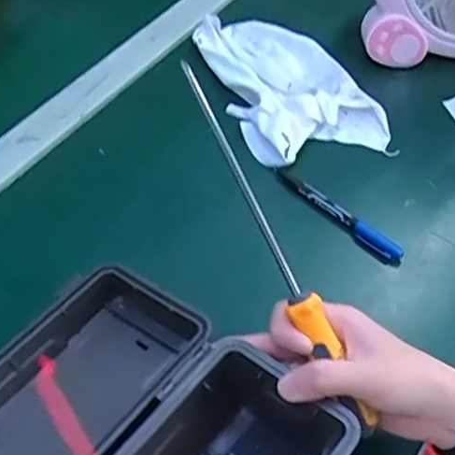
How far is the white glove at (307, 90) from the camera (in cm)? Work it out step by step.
Edges: (193, 32), (397, 153)
True size parallel to the image plane ≈ 23.0 cm
Size in the image = √((397 − 193)² + (153 − 32)²) = 237 px
Focal length ≈ 620 px
Depth = focal length × true size / size in the image = 620 × 23.0 / 237 = 60.2 cm
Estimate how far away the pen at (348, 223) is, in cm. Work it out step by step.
Edges: (277, 169), (401, 261)
True size parallel to the image plane ≈ 13.1 cm
Size in the image = √((401 − 277)² + (261 − 169)²) = 154 px
Depth = focal length × true size / size in the image = 620 × 13.1 / 154 = 52.7 cm
